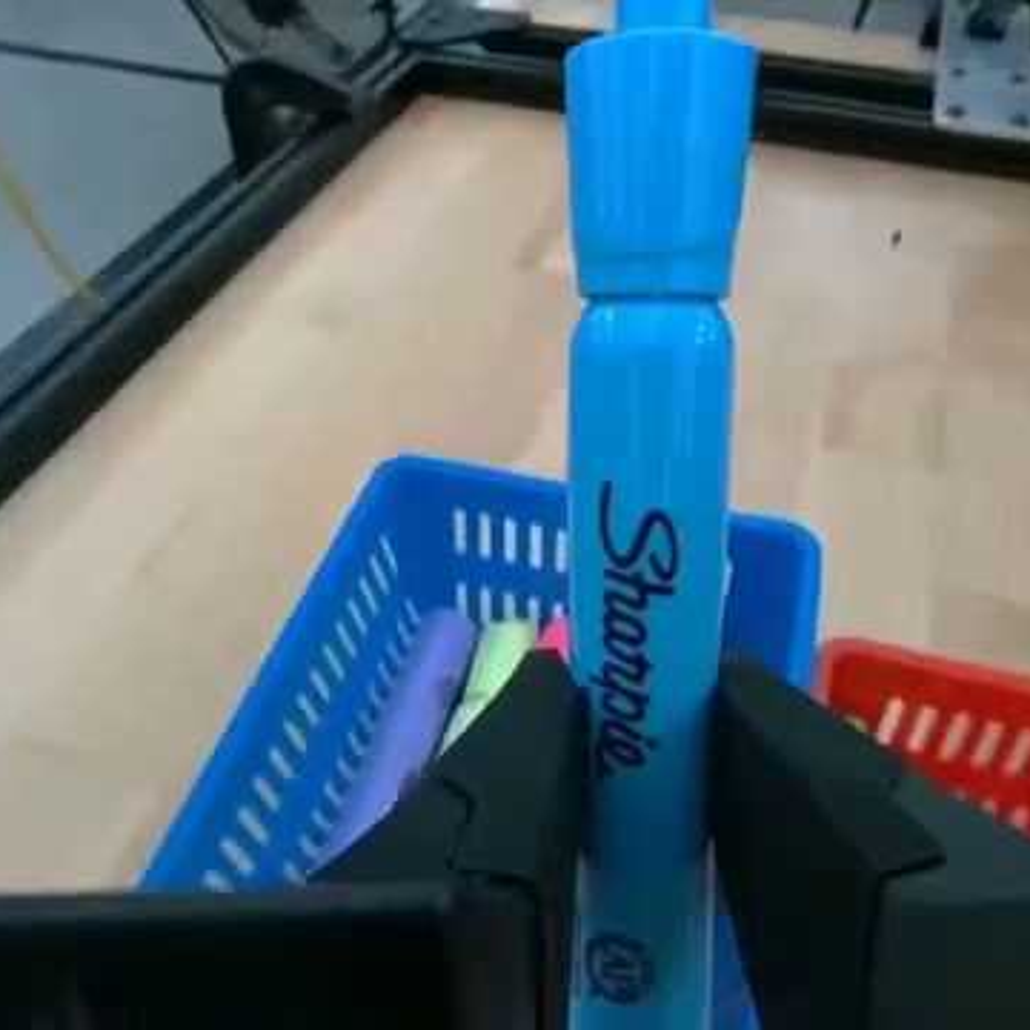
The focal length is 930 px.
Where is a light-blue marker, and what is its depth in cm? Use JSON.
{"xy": [648, 430], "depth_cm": 8.1}
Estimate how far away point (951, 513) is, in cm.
29.6
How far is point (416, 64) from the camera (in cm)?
50.2
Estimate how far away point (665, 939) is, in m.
0.093
